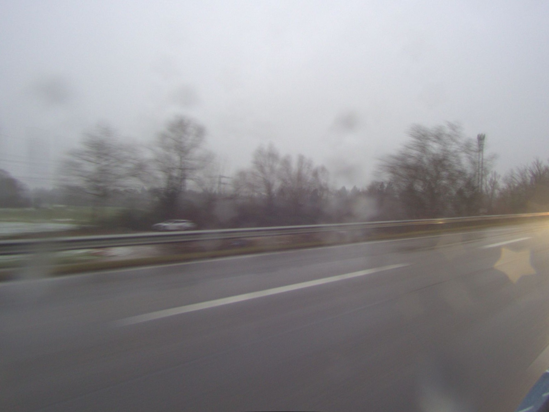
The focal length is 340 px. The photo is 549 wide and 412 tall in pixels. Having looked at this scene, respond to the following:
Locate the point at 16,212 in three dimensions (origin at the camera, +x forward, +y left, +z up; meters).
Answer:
(34.35, 25.46, -0.57)

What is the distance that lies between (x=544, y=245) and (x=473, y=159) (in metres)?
23.3

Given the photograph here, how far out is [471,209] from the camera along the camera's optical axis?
3154cm

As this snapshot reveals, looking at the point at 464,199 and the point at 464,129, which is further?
the point at 464,199

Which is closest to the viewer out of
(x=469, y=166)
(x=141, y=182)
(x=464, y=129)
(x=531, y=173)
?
(x=464, y=129)

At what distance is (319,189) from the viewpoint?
79.0 m

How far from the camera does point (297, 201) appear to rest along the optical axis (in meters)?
69.6

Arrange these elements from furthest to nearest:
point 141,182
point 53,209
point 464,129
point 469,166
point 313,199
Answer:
point 313,199 → point 141,182 → point 53,209 → point 469,166 → point 464,129

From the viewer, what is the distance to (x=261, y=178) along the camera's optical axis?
66366mm

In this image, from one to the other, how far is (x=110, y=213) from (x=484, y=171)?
4389 cm

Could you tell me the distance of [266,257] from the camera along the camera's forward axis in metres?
9.86

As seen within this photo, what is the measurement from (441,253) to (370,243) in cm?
306

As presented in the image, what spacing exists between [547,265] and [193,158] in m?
47.0

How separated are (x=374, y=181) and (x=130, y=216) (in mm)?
32977

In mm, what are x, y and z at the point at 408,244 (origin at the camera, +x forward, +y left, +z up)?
(12837, -5100, -1412)

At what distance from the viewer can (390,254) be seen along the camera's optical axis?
33.7ft

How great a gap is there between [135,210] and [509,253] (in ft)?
152

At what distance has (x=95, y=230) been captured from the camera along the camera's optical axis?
40639 mm

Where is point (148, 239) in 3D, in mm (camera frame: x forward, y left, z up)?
(9373, 3416, -873)

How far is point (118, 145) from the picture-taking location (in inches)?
1593

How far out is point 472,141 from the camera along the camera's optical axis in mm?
25523

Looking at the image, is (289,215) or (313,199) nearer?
(289,215)

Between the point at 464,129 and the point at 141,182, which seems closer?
the point at 464,129
